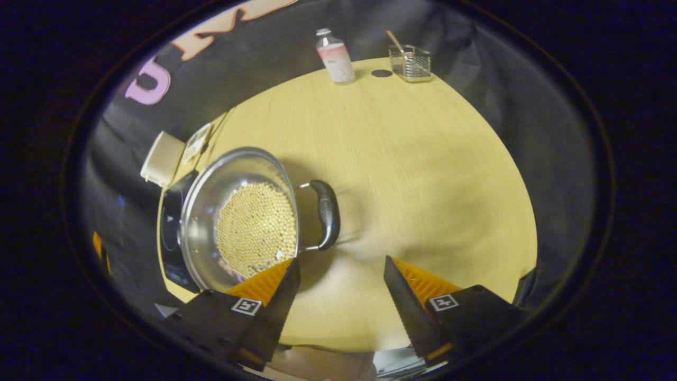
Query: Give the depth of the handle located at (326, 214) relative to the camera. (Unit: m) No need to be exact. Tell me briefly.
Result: 0.16 m, roughly.
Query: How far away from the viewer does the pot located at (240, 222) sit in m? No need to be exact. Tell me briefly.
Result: 0.27 m, roughly.
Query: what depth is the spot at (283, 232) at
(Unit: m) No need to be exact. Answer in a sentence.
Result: The spot at (283, 232) sits about 0.24 m away.
